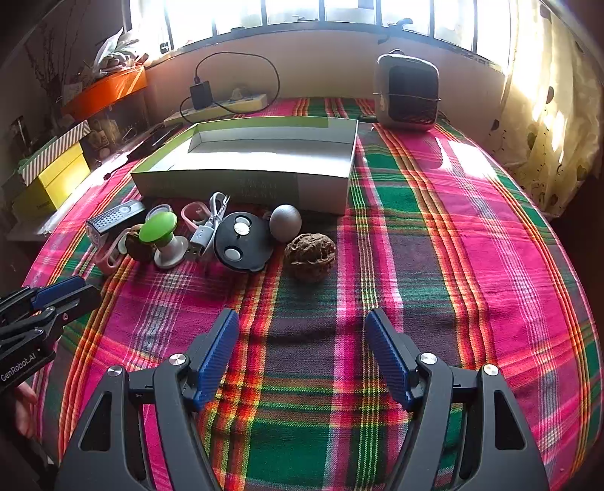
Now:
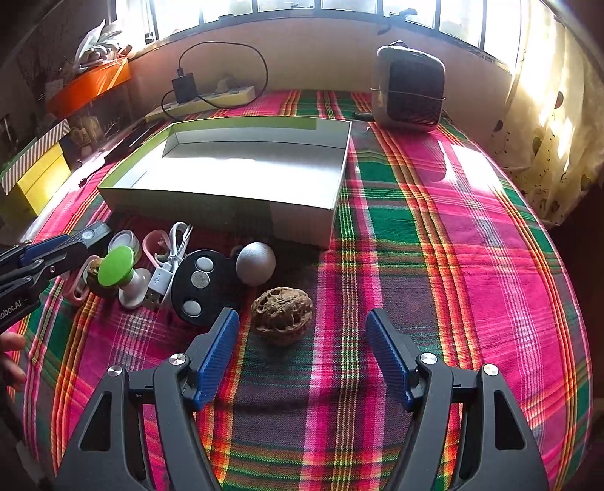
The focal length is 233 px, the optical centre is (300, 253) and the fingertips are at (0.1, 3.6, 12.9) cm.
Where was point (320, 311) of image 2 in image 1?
[340, 260]
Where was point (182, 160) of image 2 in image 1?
[207, 154]
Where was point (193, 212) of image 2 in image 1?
[227, 189]
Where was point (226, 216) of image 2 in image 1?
[256, 190]
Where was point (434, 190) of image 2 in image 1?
[432, 174]
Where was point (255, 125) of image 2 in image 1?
[272, 124]
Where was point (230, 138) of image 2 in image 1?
[250, 137]
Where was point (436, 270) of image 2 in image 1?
[436, 232]
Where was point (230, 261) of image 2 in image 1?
[263, 221]
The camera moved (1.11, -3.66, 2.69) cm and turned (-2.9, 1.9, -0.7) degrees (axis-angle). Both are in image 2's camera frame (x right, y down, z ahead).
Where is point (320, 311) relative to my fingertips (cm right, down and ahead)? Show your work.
Match in image 1: (340, 260)
Lens distortion: small
Corrected for the turn = (340, 260) rotated by (2.9, -1.9, 0.7) degrees = (332, 249)
Parallax in y = 249 − 311 = -62 px
Pixels from centre = 249 − 253 = -4 px
Depth = (focal length × move down − pixels from centre × move ahead) ÷ parallax = (233 × (-3.66) − (-4) × 2.69) ÷ (-62) = (-852.78 − (-10.76)) ÷ (-62) = -842.02 ÷ (-62) = 13.6 cm
Right of the camera = (x − centre x) × depth ÷ focal length = (320 − 300) × 13.6 ÷ 233 = 1.2 cm
Down from the camera = (y − centre y) × depth ÷ focal length = (311 − 253) × 13.6 ÷ 233 = 3.4 cm
Offset = (right, down, depth) − fingertips = (1.2, 3.4, 13.6) − (0.1, 3.6, 12.9) = (1.1, -0.2, 0.7) cm
Between the fingers? maybe
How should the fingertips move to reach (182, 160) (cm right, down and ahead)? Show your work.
Match in image 1: (207, 154)
Lens distortion: significant, but it mostly cancels in the depth
Corrected for the turn = (207, 154) rotated by (2.9, -1.9, 0.7) degrees = (197, 137)
Parallax in y = 137 − 160 = -23 px
Pixels from centre = 137 − 253 = -116 px
Depth = (focal length × move down − pixels from centre × move ahead) ÷ parallax = (233 × (-3.66) − (-116) × 2.69) ÷ (-23) = (-852.78 − (-312.04)) ÷ (-23) = -540.74 ÷ (-23) = 23.5 cm
Right of the camera ≈ -14.1 cm
Down from the camera ≈ -11.0 cm
Offset = (right, down, depth) − fingertips = (-14.1, -11.0, 23.5) − (0.1, 3.6, 12.9) = (-14.2, -14.6, 10.6) cm
Between the fingers? no
